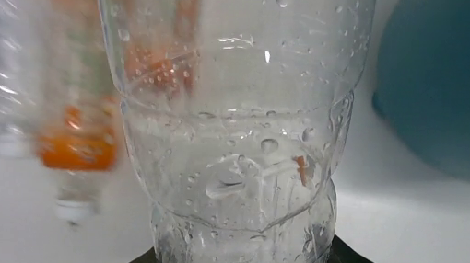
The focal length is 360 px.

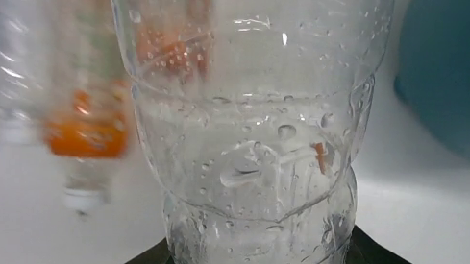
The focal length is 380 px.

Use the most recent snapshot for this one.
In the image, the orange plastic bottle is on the left.
